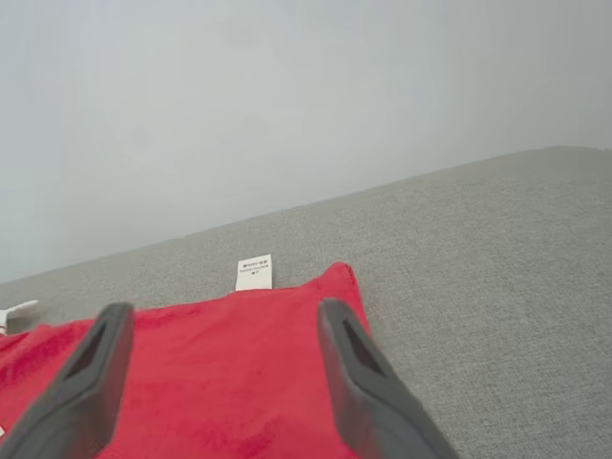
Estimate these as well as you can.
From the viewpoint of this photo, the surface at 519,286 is 11.1 inches away.
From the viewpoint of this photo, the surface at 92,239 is 25.0 inches away.
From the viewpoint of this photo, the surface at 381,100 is 23.6 inches away.
